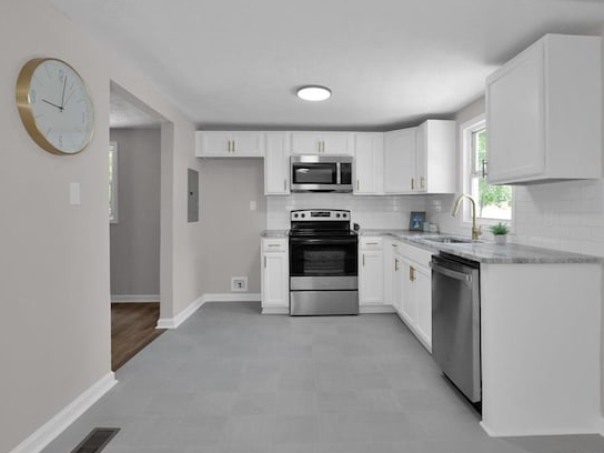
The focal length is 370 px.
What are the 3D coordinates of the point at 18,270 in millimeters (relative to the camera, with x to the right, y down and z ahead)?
(-1300, 201, 1761)

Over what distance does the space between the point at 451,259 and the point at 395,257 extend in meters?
1.66

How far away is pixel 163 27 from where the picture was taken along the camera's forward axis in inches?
85.2

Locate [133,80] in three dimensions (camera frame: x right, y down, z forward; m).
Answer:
(-1.29, -1.13, 2.90)

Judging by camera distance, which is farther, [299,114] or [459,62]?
[299,114]

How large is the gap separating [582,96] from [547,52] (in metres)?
0.31

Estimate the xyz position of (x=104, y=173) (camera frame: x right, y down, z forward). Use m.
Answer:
(-1.30, -0.35, 2.50)

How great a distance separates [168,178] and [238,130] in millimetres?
1293

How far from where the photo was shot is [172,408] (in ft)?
7.34

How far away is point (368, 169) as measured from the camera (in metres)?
4.48

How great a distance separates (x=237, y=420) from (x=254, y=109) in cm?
287

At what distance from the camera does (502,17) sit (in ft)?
6.46

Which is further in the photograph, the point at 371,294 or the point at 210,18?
the point at 371,294

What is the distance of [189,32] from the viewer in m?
2.22

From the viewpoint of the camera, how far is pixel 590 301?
1.90 metres

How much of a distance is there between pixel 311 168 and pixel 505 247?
2.46 metres

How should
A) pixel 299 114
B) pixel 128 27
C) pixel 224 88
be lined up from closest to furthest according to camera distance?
1. pixel 128 27
2. pixel 224 88
3. pixel 299 114

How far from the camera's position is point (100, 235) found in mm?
2446

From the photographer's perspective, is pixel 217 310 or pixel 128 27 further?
pixel 217 310

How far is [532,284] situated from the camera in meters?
1.90

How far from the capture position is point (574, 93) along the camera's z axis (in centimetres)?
194

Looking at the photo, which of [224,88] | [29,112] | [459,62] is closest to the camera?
[29,112]

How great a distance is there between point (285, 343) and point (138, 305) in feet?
7.90
